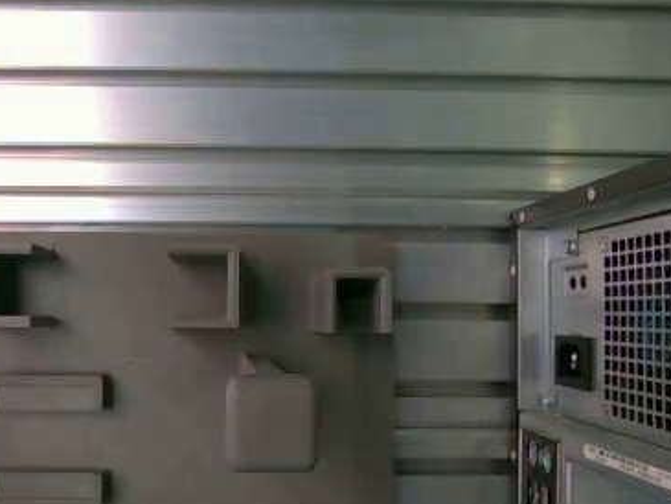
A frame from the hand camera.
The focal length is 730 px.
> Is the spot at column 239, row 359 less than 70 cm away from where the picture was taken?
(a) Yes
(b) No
a
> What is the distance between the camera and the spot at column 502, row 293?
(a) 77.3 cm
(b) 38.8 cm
b
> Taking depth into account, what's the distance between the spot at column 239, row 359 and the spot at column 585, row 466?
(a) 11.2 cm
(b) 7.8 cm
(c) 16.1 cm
c
